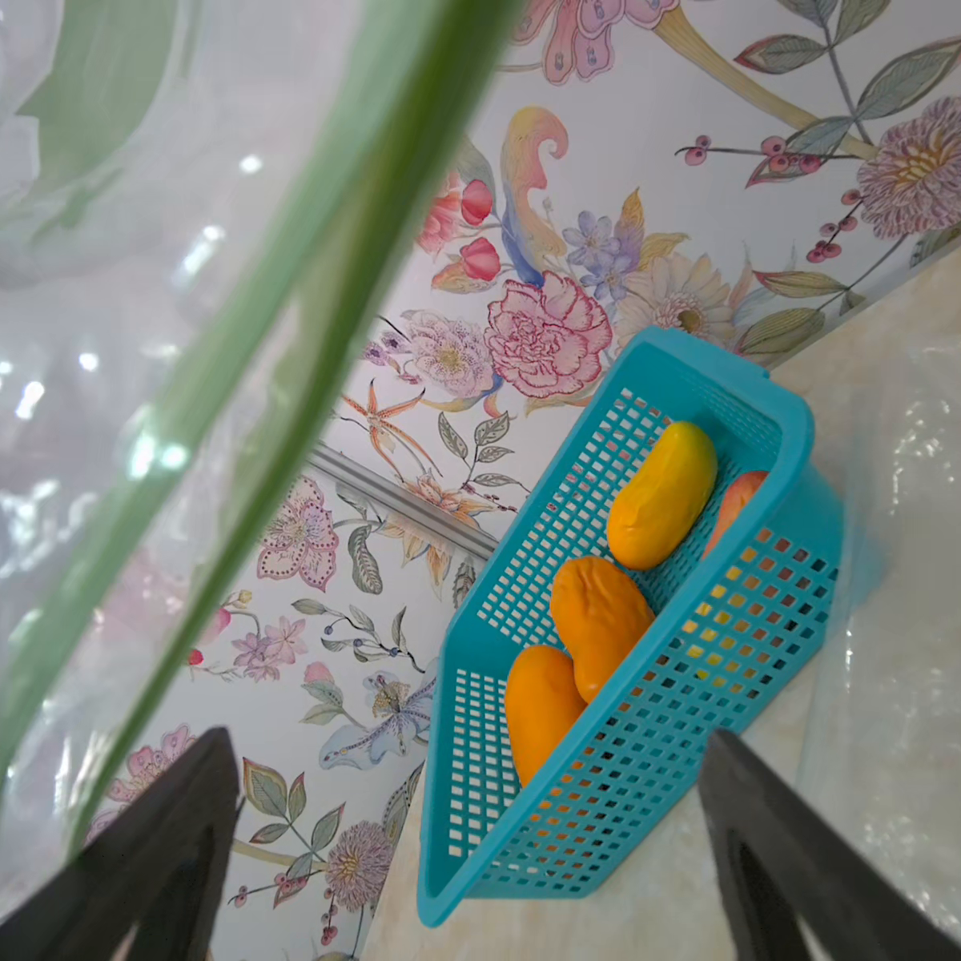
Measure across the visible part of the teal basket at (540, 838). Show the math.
Actual size: about 31.6 cm
Edges: (467, 897), (787, 392)
Apparent size = sqrt((787 - 467)^2 + (897 - 392)^2) = 598 px
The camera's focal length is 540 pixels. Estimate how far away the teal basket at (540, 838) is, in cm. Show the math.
Depth = focal length * actual size / apparent size = 540 * 31.6 / 598 = 28.5 cm
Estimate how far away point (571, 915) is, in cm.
36.0
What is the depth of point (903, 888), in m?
0.206
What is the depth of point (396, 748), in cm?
77.4
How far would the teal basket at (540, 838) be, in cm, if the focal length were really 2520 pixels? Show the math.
Depth = focal length * actual size / apparent size = 2520 * 31.6 / 598 = 133.2 cm
